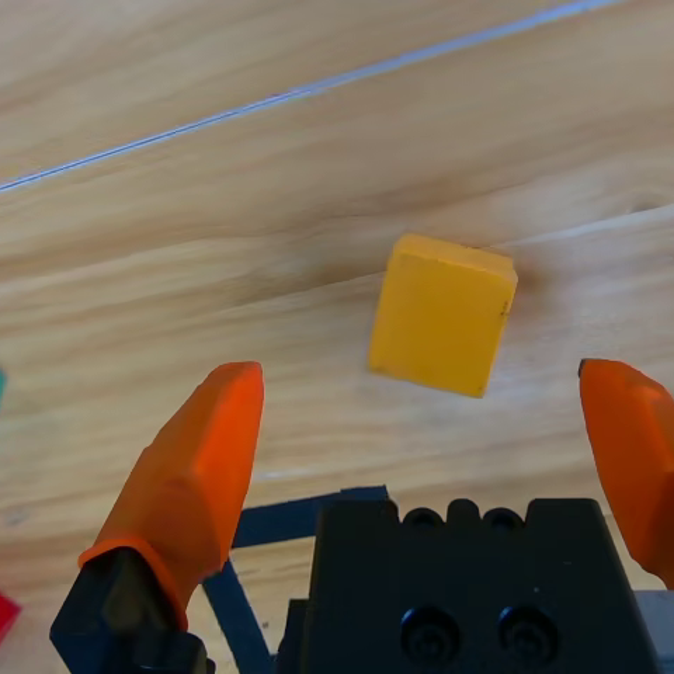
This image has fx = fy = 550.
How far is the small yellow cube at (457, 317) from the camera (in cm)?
16.2
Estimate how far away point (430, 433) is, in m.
0.222
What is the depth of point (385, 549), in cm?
7.4
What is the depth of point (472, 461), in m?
0.224
